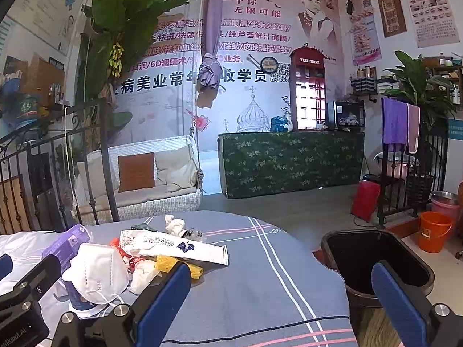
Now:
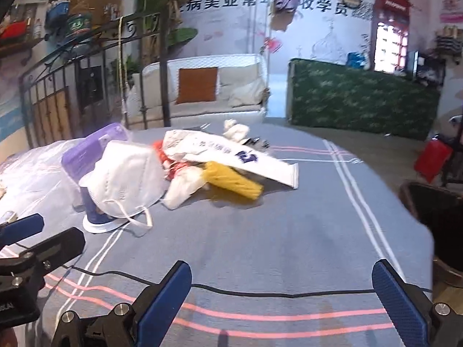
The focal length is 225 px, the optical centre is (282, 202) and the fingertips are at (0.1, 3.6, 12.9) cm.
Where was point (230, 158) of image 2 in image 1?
[173, 250]
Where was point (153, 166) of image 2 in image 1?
[117, 262]
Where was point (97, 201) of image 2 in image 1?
[81, 292]
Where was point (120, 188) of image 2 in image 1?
[96, 281]
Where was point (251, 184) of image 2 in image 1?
[193, 267]
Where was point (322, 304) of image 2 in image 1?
[253, 339]
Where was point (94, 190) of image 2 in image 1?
[77, 284]
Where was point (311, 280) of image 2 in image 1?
[244, 325]
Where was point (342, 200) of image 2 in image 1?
[264, 266]
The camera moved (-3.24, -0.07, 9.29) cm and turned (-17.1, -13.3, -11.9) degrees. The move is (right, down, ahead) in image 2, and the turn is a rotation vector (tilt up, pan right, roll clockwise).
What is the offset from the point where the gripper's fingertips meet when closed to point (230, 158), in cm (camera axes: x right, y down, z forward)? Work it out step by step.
Same point in image 1: (173, 250)
Lens distortion: too large to triangulate
Depth by eye ≈ 29.8 cm
Right of the camera ≈ -7.1 cm
Down from the camera ≈ -6.0 cm
From the fingertips = (right, down, depth) - fingertips = (-7.1, -6.0, 29.8) - (0.1, 3.6, 12.9) = (-7.2, -9.6, 16.9) cm
Between the fingers? no
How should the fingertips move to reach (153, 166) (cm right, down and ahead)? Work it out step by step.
Same point in image 1: (117, 262)
Lens distortion: too large to triangulate
Depth by eye ≈ 25.3 cm
Right of the camera ≈ -16.7 cm
Down from the camera ≈ -4.6 cm
From the fingertips = (right, down, depth) - fingertips = (-16.7, -4.6, 25.3) - (0.1, 3.6, 12.9) = (-16.8, -8.2, 12.4) cm
Between the fingers? no
